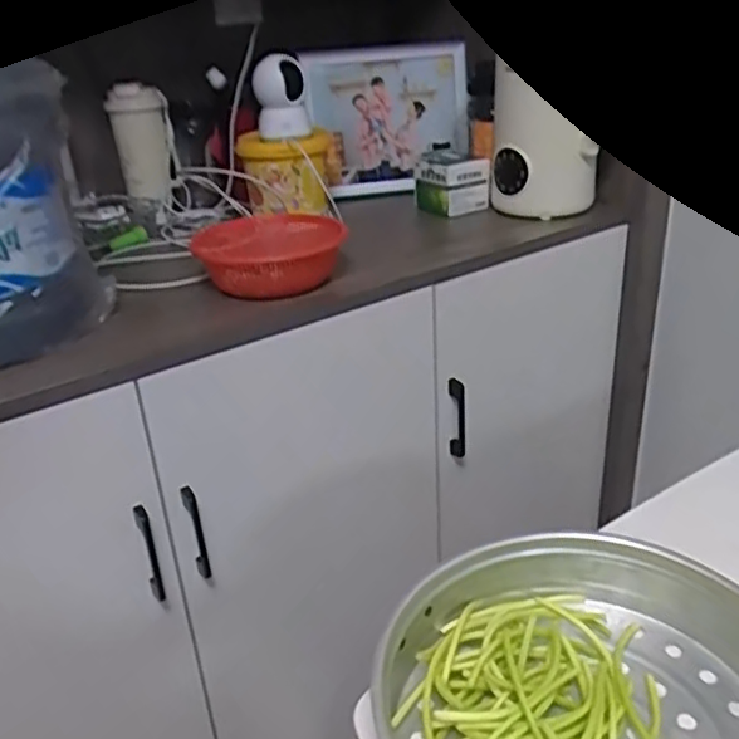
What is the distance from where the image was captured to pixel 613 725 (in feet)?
1.52

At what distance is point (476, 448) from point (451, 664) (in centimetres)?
58.5

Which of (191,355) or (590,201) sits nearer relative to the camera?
(191,355)

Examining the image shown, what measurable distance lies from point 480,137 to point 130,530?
0.76m

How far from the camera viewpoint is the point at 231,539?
0.86 meters

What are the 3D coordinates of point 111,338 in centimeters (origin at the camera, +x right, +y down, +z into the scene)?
(-25.8, -3.1, 73.8)

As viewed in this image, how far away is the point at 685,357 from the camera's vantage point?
3.972ft

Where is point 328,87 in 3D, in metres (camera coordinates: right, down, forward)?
(-0.067, -0.460, 1.202)

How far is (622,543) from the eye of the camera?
53.4 centimetres

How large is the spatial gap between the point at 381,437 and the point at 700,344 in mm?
591

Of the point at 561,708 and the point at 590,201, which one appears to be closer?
the point at 561,708

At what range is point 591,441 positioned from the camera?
1232 mm

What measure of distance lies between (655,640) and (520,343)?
0.57m

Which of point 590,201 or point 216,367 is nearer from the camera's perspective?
point 216,367

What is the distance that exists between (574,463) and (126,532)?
74.7cm

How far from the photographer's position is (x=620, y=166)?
1.06 meters

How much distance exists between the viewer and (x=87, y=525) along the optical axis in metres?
0.75

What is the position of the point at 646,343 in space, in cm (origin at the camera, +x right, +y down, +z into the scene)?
(45.2, -4.2, 120.3)

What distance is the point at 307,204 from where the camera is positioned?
1.07m

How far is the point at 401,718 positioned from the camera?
0.48m

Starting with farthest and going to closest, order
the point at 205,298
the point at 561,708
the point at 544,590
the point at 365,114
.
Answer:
the point at 365,114
the point at 205,298
the point at 544,590
the point at 561,708

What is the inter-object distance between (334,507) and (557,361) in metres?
0.42

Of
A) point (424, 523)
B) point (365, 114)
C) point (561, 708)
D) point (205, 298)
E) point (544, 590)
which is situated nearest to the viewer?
point (561, 708)
